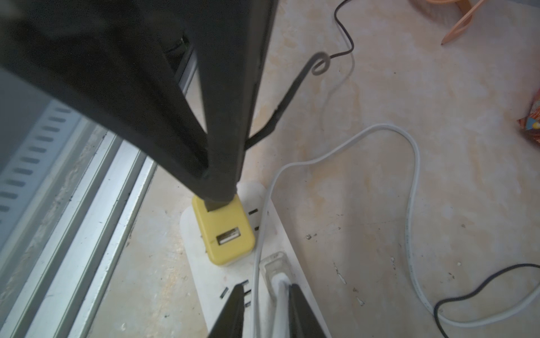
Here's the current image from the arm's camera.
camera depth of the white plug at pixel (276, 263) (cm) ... 15
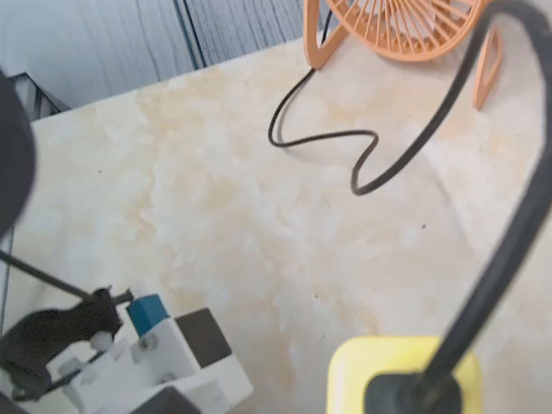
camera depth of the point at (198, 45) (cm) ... 46
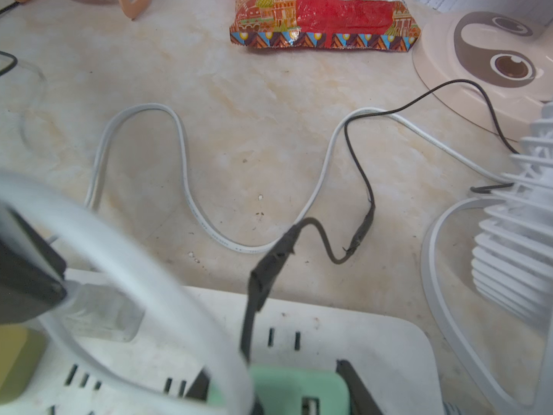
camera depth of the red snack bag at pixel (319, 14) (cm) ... 27
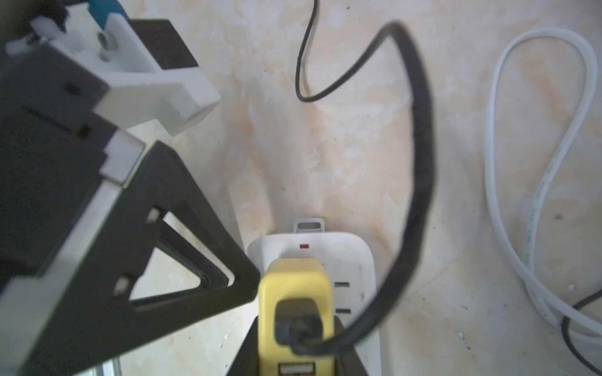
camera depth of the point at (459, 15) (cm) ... 14
